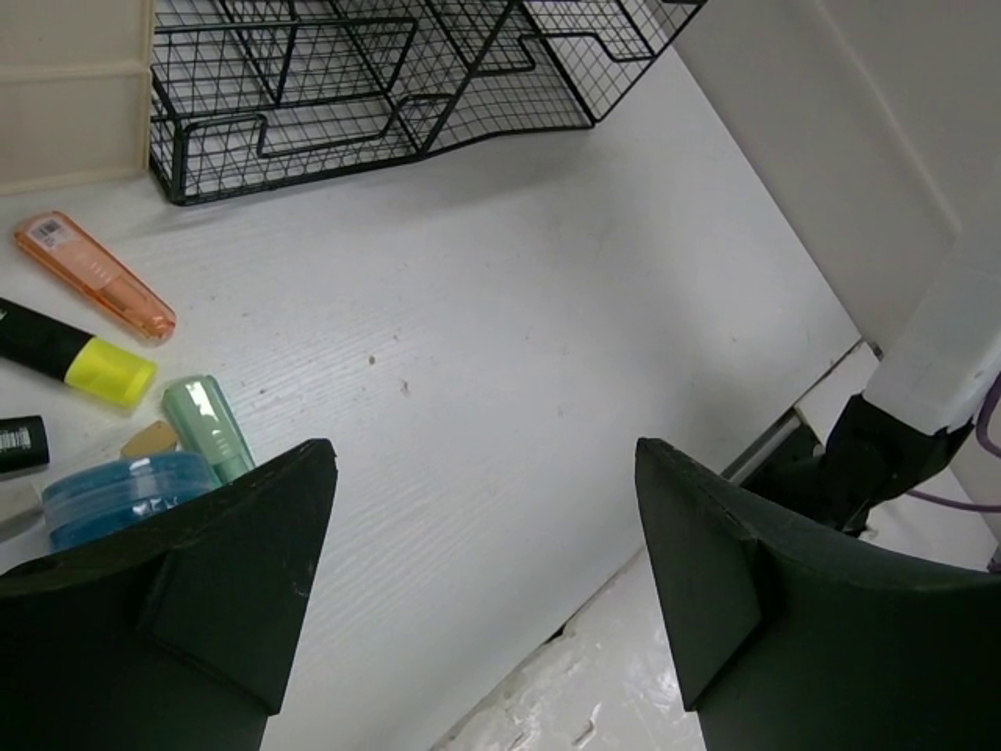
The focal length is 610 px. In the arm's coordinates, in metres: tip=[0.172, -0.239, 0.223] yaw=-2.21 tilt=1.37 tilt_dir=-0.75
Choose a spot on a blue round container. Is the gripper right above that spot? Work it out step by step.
Blue round container: at (99, 501)
Where the gripper would land: (295, 575)
Gap right in the picture ≈ -0.091 m
Gap up in the picture ≈ 0.013 m
Picture right, in the arm's axes = (cos(yaw), sin(yaw)) = (cos(-2.21), sin(-2.21)) = (-0.597, -0.803)
Picture up, in the arm's axes = (-sin(yaw), cos(yaw)) = (0.803, -0.597)
Move = gap right · picture right + gap up · picture up = -0.091 · (-0.597, -0.803) + 0.013 · (0.803, -0.597) = (0.065, 0.065) m
Goal = tip + move = (0.172, -0.239) + (0.065, 0.065) = (0.237, -0.174) m
Distance to move = √(0.065² + 0.065²) = 0.092 m
Lined up (within 0.02 m)? 0.092 ≥ 0.02, so no
